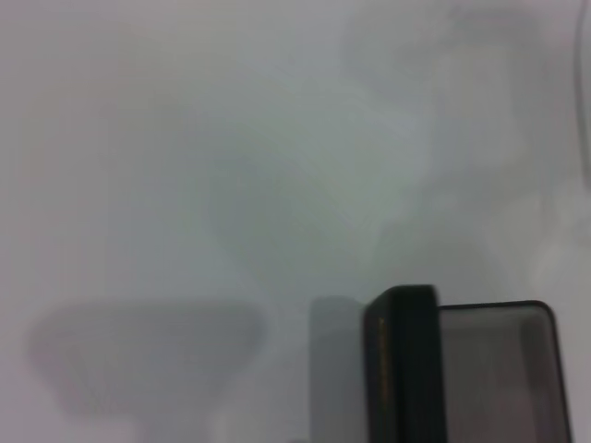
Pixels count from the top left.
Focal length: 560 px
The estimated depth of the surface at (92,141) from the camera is 31.1 centimeters.
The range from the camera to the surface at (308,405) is 27.7 centimeters.
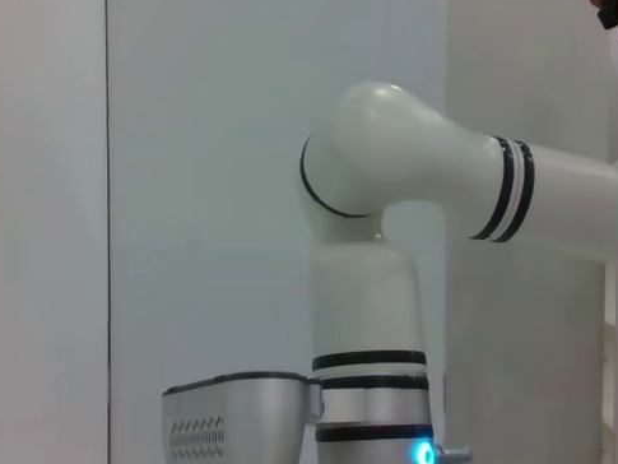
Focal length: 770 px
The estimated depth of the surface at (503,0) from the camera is 175.4 centimeters.
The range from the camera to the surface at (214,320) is 90.8 centimeters.
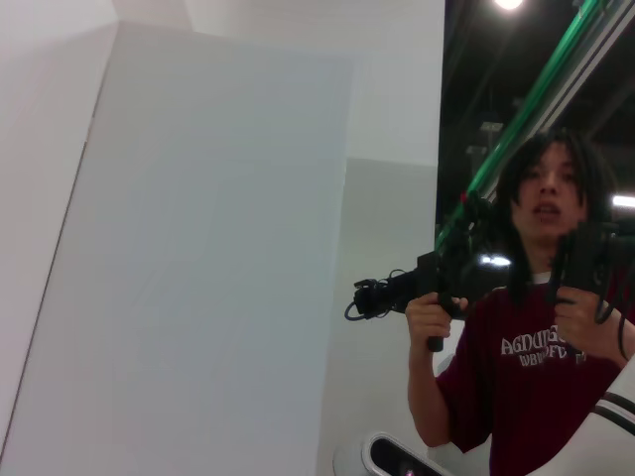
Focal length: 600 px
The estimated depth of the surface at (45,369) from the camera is 79.7 centimeters.
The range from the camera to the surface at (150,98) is 93.2 centimeters.
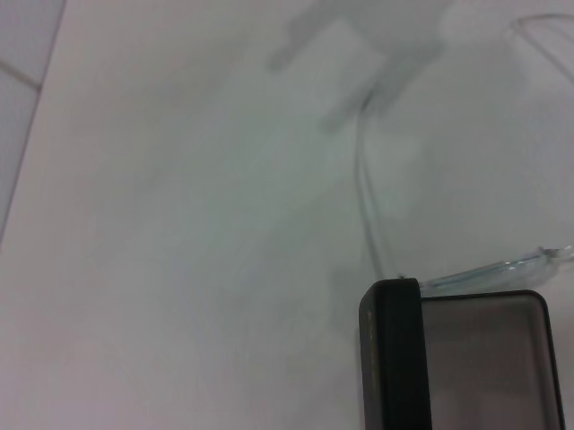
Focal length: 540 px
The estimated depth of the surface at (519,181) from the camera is 30.9 centimeters.
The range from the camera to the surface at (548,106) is 31.4 centimeters.
